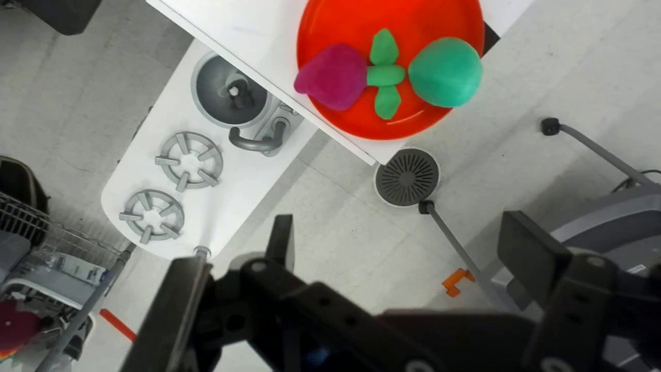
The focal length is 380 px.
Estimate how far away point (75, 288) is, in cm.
124.4
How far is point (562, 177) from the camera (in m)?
1.390
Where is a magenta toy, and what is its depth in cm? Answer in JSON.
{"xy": [333, 77], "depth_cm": 35.3}
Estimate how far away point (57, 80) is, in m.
1.156
